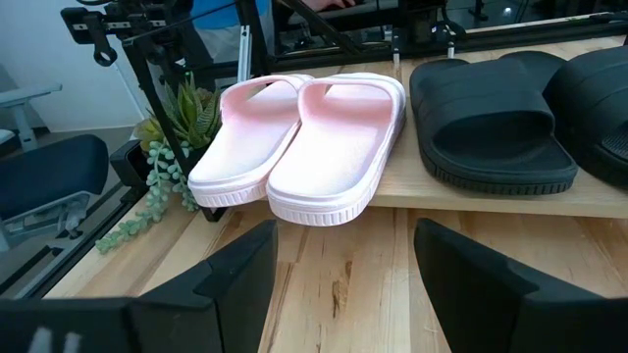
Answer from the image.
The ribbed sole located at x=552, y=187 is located 0.18 meters from the end effector's fingertips.
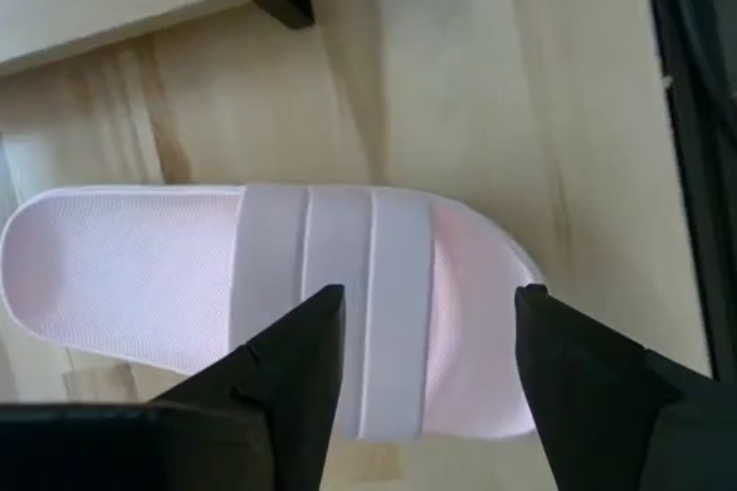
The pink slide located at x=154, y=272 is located 0.16 meters from the end effector's fingertips.
